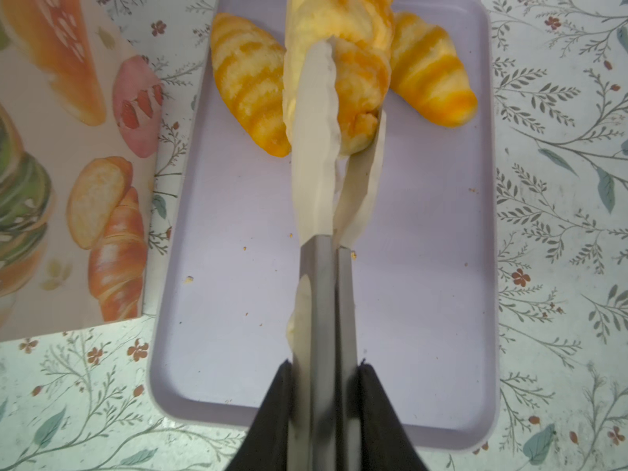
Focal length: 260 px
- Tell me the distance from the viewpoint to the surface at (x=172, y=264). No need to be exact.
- Roughly 228 mm.
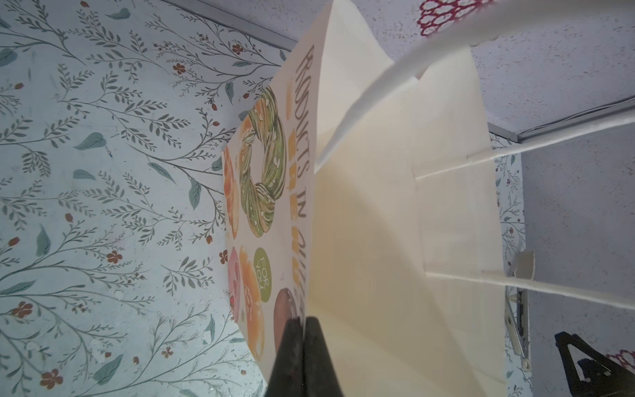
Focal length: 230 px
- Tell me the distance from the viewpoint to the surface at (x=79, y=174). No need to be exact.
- Roughly 261 mm.
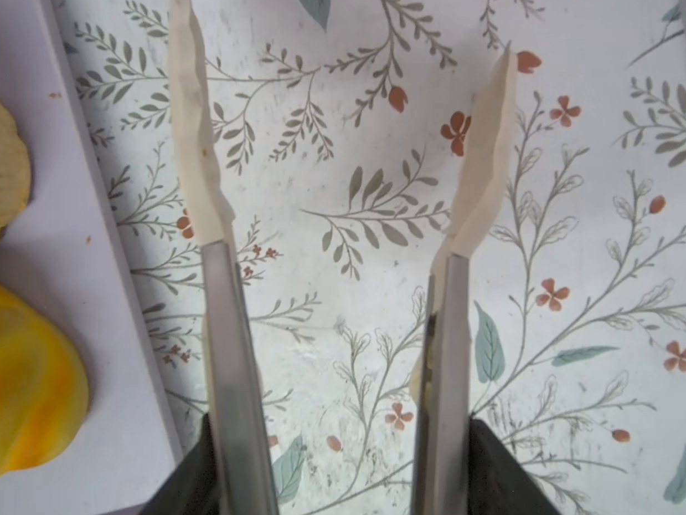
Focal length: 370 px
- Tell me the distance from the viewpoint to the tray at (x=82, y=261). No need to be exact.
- Roughly 177 mm.
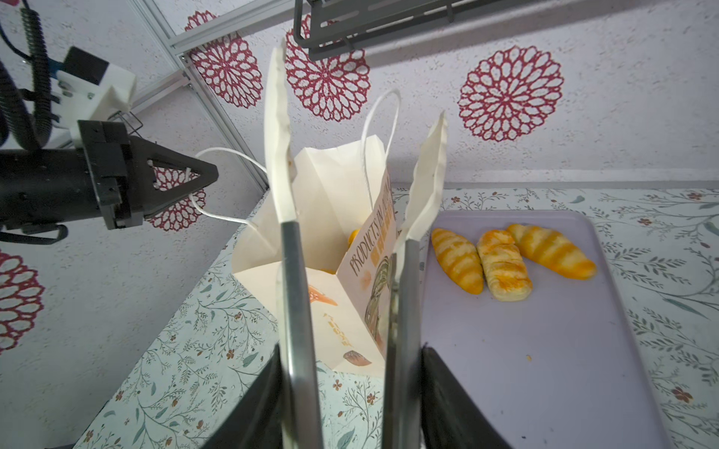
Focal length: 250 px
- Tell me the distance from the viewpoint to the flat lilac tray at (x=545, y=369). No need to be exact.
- Roughly 330 mm.
